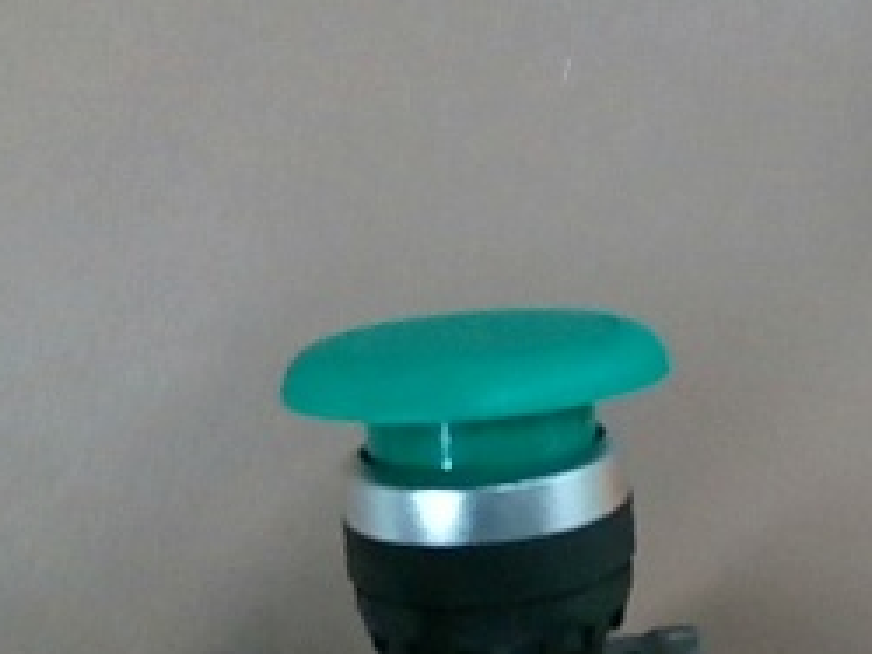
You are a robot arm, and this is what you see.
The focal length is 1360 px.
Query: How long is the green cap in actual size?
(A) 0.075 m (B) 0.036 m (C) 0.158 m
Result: B
